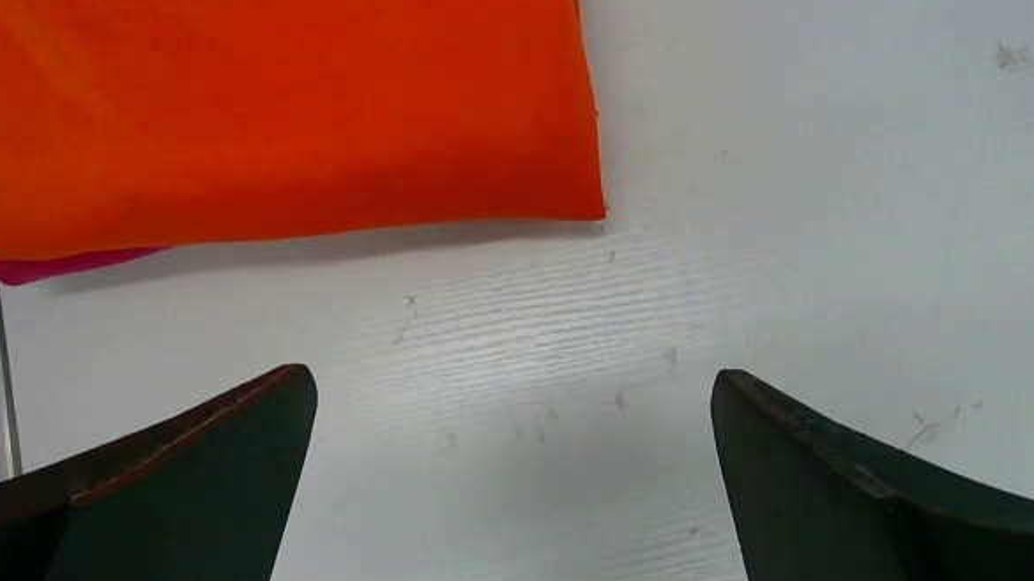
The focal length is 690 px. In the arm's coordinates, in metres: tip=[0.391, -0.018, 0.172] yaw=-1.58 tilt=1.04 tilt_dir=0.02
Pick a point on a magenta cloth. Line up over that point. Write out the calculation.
Magenta cloth: pixel (7, 272)
Spot straight below the gripper: (544, 398)
Offset right in the image ≈ -0.222 m
Offset up in the image ≈ 0.050 m
Image right, in the arm's axes = (cos(yaw), sin(yaw)) = (cos(-1.58), sin(-1.58)) = (-0.009, -1.000)
Image up, in the arm's axes = (-sin(yaw), cos(yaw)) = (1.000, -0.009)
Move = offset right × image right + offset up × image up = -0.222 × (-0.009, -1.000) + 0.050 × (1.000, -0.009) = (0.052, 0.222) m
New position = tip + move = (0.391, -0.018) + (0.052, 0.222) = (0.443, 0.204) m
Length of the move = √(0.052² + 0.222²) = 0.228 m
Lined up before moving (within 0.02 m)? 0.228 ≥ 0.02, so no
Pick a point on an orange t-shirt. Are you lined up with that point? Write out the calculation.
Orange t-shirt: pixel (232, 53)
Spot straight below the gripper: (544, 398)
Offset right in the image ≈ -0.110 m
Offset up in the image ≈ 0.123 m
Image right, in the arm's axes = (cos(yaw), sin(yaw)) = (cos(-1.58), sin(-1.58)) = (-0.009, -1.000)
Image up, in the arm's axes = (-sin(yaw), cos(yaw)) = (1.000, -0.009)
Move = offset right × image right + offset up × image up = -0.110 × (-0.009, -1.000) + 0.123 × (1.000, -0.009) = (0.124, 0.109) m
New position = tip + move = (0.391, -0.018) + (0.124, 0.109) = (0.515, 0.091) m
Length of the move = √(0.124² + 0.109²) = 0.165 m
Lined up (within 0.02 m)? 0.165 ≥ 0.02, so no
